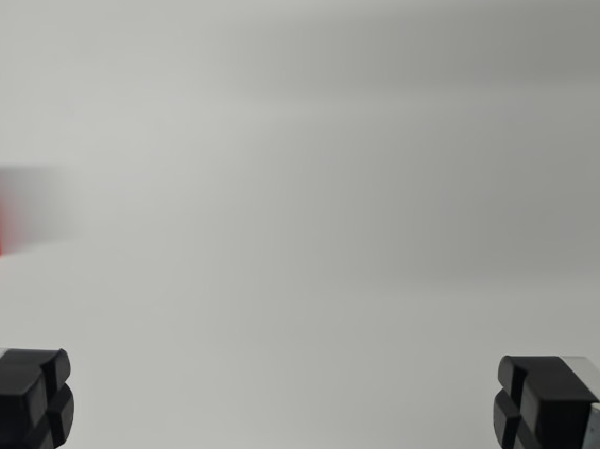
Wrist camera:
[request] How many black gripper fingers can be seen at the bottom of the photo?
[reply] Two
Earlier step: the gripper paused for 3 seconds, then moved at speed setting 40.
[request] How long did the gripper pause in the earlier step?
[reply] The gripper paused for 3 seconds.
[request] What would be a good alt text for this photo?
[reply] Robot gripper over a plain pale surface
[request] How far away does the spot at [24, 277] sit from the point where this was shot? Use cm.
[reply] 43.0
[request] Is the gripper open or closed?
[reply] Open
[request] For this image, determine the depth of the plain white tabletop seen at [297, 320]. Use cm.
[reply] 43.6
